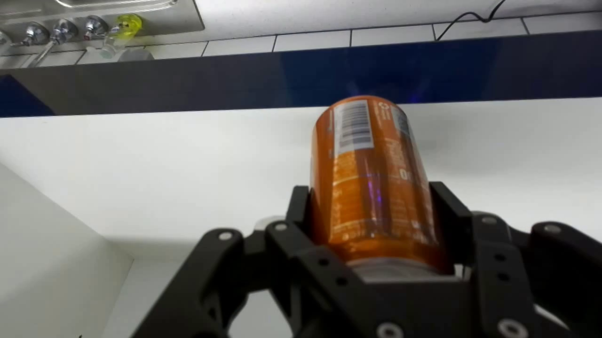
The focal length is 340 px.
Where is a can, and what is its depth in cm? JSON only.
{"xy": [373, 219], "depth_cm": 12.4}
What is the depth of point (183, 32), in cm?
96.6
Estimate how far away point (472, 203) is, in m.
0.324
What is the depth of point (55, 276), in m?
0.426
